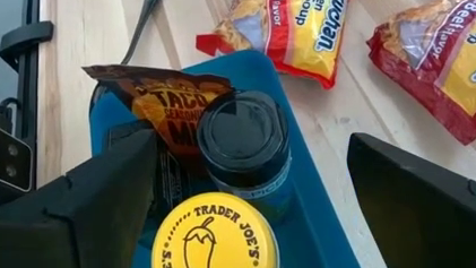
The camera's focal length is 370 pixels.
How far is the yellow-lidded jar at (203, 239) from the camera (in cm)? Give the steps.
Physical size ≈ 4.7 cm
Edges: (155, 239), (275, 239)
Size in pixels = 275 - 155 = 120 px
Depth = focal length · physical size / size in pixels = 370 · 4.7 / 120 = 14.5 cm
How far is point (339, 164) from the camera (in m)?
0.26
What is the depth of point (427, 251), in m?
0.07
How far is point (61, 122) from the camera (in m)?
0.33
